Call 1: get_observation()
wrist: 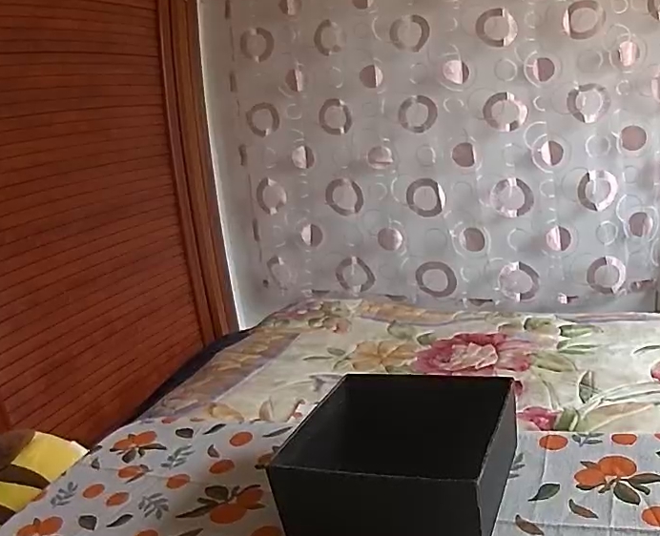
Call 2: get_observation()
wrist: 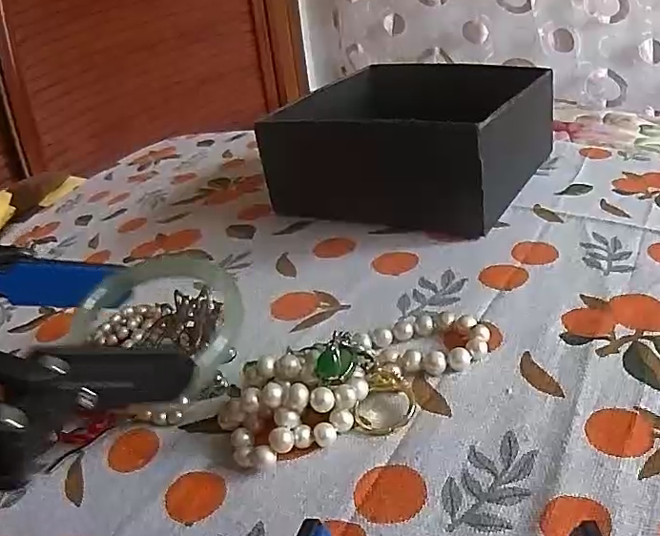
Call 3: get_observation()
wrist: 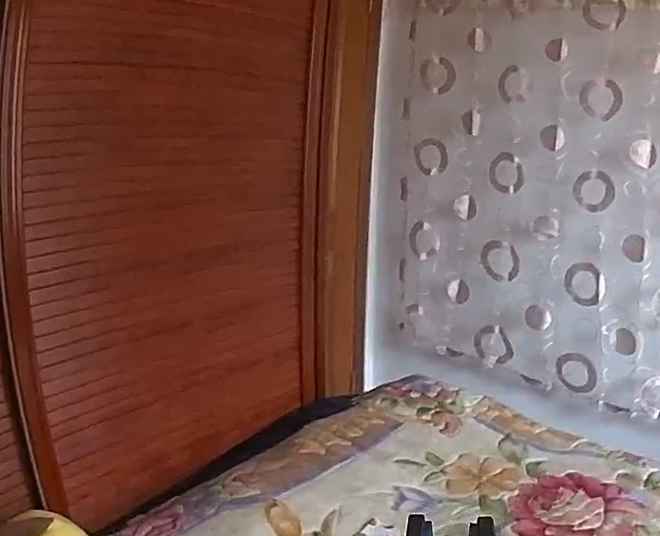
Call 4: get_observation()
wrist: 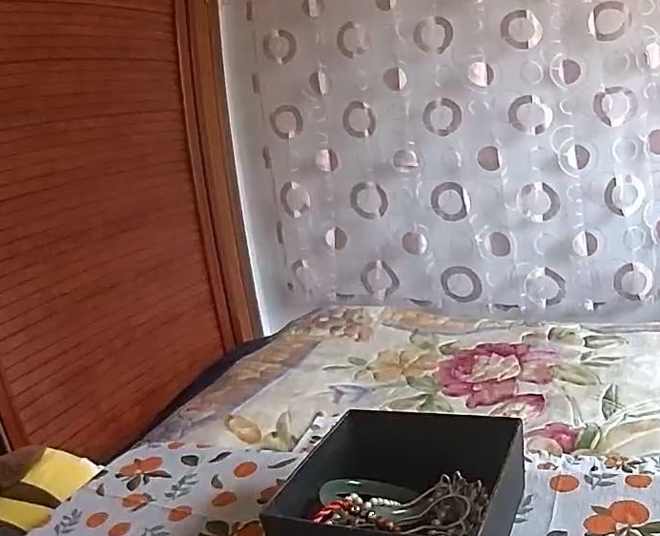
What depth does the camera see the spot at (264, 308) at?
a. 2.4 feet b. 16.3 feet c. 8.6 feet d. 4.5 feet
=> c.
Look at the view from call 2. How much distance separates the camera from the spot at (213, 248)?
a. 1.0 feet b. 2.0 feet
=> a.
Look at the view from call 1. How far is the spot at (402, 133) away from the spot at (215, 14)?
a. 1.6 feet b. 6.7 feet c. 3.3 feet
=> c.
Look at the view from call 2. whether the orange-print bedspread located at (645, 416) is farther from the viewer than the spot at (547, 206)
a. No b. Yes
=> a.
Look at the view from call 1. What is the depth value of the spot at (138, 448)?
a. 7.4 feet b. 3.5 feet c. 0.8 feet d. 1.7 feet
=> d.
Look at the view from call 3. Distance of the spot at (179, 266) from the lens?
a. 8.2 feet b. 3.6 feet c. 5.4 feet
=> b.
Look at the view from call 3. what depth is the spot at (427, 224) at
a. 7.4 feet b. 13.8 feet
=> a.
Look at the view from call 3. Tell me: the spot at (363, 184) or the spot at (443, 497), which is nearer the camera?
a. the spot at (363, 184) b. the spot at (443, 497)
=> b.
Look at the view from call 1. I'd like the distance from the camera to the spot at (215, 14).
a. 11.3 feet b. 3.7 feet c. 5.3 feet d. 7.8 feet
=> d.
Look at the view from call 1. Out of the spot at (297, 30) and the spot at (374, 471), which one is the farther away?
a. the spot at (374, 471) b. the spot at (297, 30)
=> b.
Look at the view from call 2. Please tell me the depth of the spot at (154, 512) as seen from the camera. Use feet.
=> 0.5 feet
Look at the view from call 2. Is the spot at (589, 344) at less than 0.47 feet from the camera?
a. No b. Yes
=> a.
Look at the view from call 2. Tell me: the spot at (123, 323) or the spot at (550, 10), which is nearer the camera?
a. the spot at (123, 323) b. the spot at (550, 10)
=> a.
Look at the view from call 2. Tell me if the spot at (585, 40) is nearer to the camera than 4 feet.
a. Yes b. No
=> b.
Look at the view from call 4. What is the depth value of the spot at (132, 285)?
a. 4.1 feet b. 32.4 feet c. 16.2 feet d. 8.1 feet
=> a.
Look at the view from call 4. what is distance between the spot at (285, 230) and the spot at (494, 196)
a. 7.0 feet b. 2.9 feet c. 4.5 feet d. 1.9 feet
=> b.
